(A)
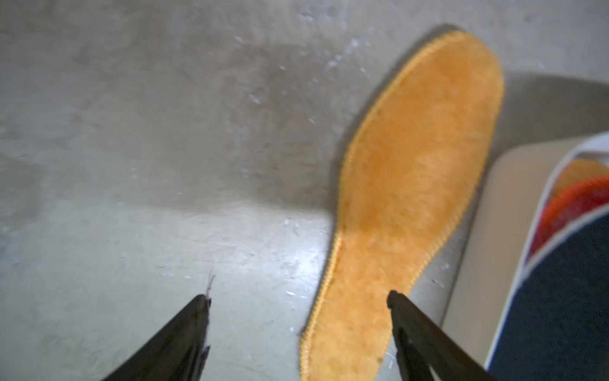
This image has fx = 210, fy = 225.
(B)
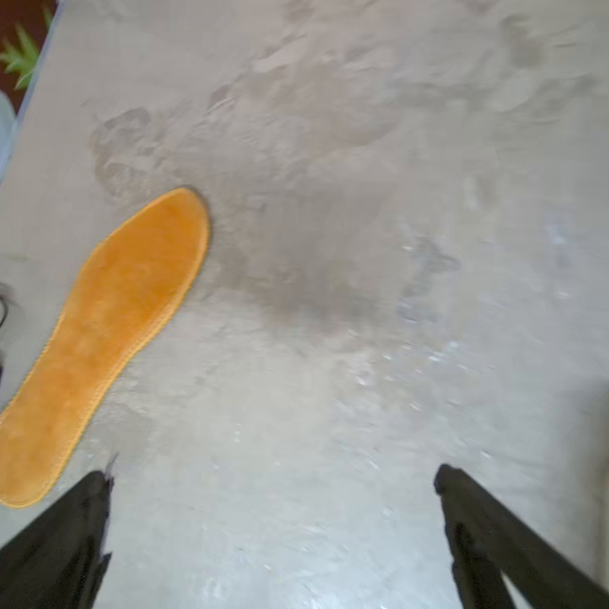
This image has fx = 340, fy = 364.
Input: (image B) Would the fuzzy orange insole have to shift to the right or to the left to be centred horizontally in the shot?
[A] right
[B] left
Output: [A] right
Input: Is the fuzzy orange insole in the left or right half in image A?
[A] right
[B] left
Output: [A] right
